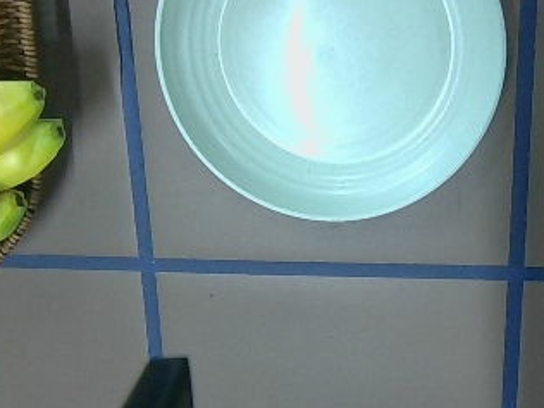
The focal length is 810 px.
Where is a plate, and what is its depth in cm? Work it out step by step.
Location: (333, 38)
Opposite edges: (155, 43), (505, 43)
Span in the image = 505 - 155 = 350 px
Actual span ~ 19.8 cm
Depth = focal length * actual span / span in the image = 810 * 19.8 / 350 = 45.8 cm
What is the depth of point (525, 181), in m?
0.49
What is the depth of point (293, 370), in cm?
54.2
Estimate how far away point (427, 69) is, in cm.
46.6
